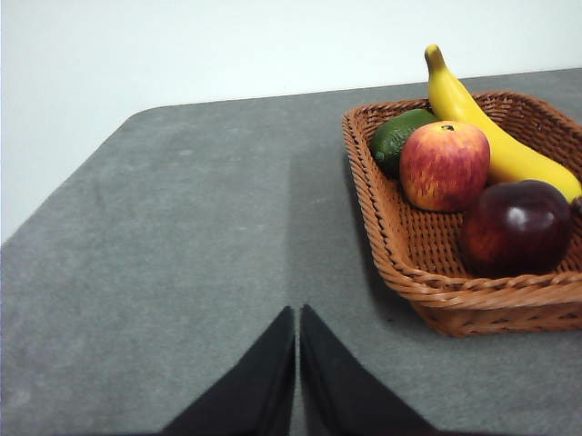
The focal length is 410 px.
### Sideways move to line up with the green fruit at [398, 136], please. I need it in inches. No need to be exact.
right: 4

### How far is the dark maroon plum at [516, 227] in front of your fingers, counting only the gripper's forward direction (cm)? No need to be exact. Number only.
12

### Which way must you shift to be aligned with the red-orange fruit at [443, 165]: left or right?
right

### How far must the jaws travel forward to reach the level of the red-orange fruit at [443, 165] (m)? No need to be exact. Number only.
0.20

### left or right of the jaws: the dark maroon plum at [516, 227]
right

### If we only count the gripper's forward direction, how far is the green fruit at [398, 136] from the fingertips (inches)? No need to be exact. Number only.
11

